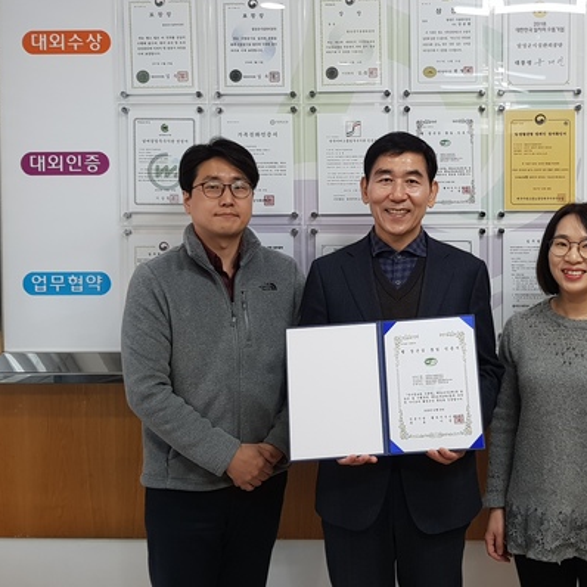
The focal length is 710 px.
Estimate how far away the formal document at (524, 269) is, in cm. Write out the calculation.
Endpoints: (508, 228), (508, 318)
True size ~ 26.1 cm
Size in pixels = 318 - 228 = 90 px
Distance from the camera = focal length * true size / size in pixels = 710 * 26.1 / 90 = 205.9 cm
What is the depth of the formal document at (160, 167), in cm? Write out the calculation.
Endpoints: (164, 116), (164, 206)
True size ~ 26.2 cm
Size in pixels = 206 - 116 = 90 px
Distance from the camera = focal length * true size / size in pixels = 710 * 26.2 / 90 = 206.7 cm
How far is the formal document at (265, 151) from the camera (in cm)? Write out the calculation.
Endpoints: (258, 111), (258, 215)
True size ~ 30.2 cm
Size in pixels = 215 - 111 = 104 px
Distance from the camera = focal length * true size / size in pixels = 710 * 30.2 / 104 = 206.2 cm
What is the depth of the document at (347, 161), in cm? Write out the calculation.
Endpoints: (354, 110), (354, 215)
True size ~ 30.4 cm
Size in pixels = 215 - 110 = 105 px
Distance from the camera = focal length * true size / size in pixels = 710 * 30.4 / 105 = 205.6 cm
